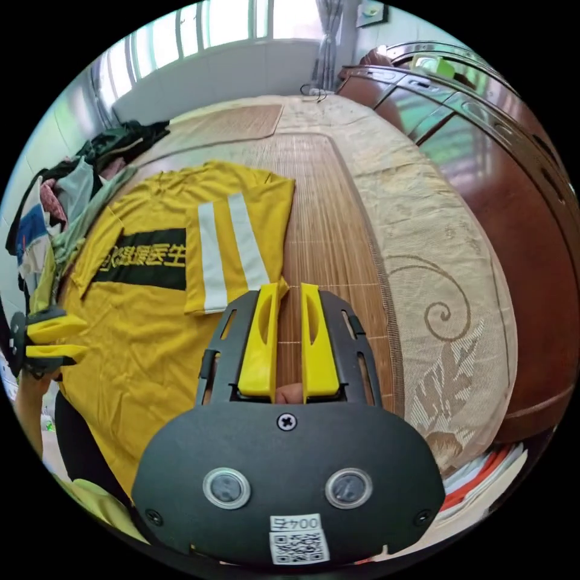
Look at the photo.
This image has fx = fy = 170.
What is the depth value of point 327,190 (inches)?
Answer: 11.1 in
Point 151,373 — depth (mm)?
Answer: 165 mm
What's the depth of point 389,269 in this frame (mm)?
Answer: 216 mm
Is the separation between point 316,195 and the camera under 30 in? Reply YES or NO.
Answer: YES
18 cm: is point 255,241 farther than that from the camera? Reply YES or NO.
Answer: YES
